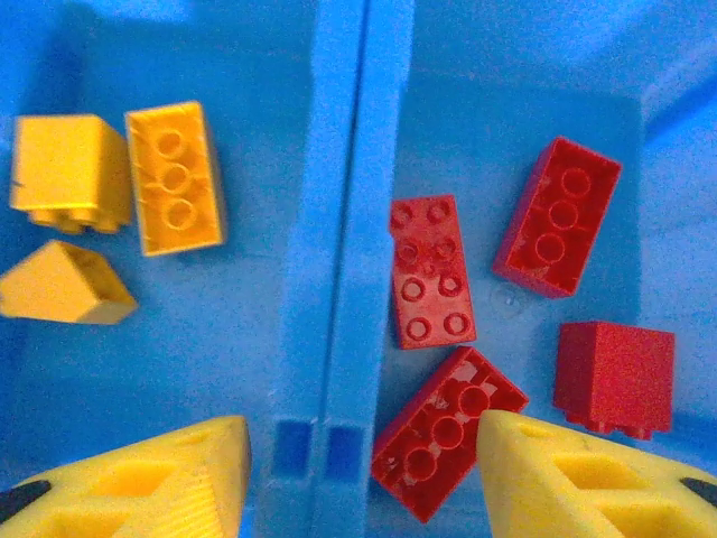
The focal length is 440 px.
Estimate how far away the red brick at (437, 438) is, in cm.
17.4
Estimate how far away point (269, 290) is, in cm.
20.0
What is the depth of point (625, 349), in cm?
17.1
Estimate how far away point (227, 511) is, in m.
0.08
